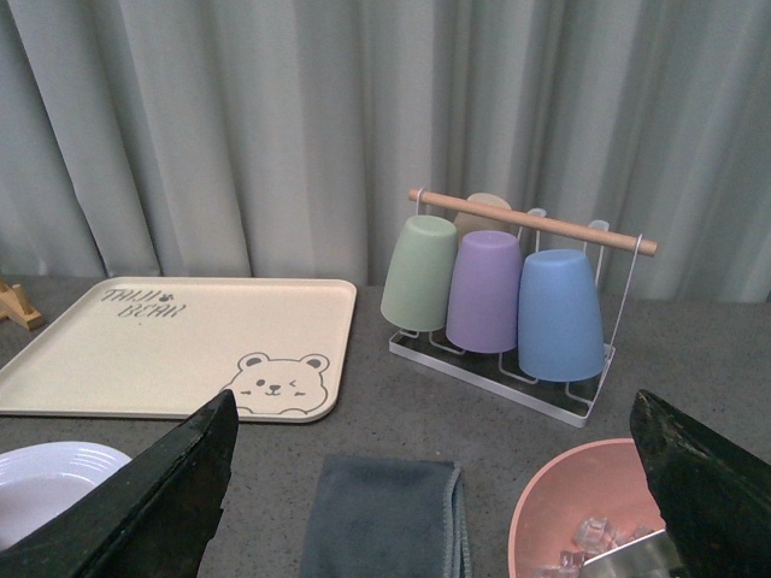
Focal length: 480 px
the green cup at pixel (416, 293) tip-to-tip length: 4.8 in
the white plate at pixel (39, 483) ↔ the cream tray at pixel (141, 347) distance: 8.6 in
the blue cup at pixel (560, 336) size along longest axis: 4.7 in
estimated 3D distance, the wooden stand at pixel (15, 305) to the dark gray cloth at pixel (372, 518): 21.6 in
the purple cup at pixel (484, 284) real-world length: 4.7 in
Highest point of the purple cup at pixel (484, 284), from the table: 6.4 in
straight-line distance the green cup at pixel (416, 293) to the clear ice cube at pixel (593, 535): 10.4 in
